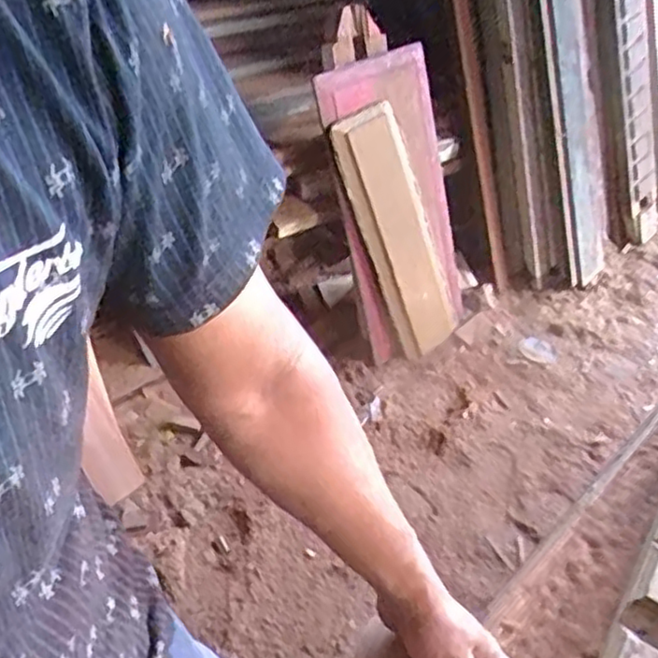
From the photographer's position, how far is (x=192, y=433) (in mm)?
1679

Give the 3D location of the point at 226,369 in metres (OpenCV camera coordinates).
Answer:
(-0.059, 0.023, 0.398)

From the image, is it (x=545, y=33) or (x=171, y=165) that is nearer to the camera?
(x=171, y=165)

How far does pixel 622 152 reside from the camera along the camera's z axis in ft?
6.540

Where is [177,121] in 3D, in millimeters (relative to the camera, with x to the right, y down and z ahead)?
(-61, -84, 279)

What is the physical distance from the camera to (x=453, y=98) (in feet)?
5.950

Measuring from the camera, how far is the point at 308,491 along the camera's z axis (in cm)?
49.0

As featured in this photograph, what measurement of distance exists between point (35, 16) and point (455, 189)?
1.802 metres

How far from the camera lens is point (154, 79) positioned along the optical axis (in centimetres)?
25.9

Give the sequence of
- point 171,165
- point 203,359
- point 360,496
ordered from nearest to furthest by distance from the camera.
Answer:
point 171,165 < point 203,359 < point 360,496

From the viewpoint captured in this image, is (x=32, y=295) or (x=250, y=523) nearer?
(x=32, y=295)

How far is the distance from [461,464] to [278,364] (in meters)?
1.308

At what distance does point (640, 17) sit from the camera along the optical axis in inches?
66.08

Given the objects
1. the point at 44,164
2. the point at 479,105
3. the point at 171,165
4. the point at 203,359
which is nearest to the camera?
the point at 44,164

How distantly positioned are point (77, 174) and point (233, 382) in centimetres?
19.2

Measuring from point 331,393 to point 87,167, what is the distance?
0.266 m

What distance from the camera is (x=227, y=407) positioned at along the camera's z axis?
0.425 m

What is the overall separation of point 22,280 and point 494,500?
1.484 m

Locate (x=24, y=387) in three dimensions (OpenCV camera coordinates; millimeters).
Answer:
(-105, 20, 240)

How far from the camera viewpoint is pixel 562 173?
183.4 centimetres

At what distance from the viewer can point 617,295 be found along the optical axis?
2.055m

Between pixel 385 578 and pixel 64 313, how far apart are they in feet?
1.279
